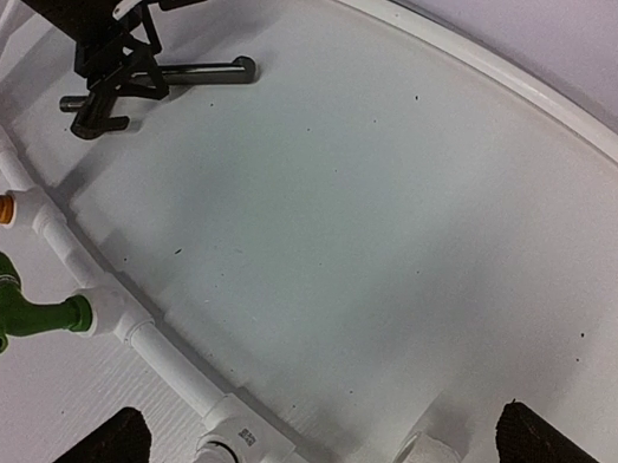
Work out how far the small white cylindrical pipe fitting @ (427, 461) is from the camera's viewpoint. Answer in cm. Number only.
22.0
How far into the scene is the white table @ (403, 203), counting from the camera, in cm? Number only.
34.4
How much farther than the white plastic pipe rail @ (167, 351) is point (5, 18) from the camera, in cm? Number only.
11.3
